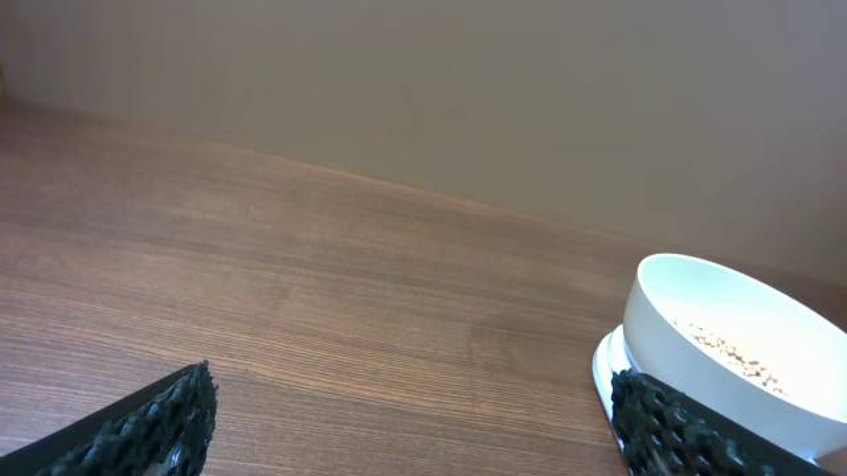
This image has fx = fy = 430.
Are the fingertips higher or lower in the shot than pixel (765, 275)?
lower

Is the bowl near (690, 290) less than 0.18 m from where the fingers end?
no

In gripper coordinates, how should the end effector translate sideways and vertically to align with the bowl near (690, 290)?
0.234 m to the right / 0.135 m down

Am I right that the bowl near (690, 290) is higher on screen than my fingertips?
yes

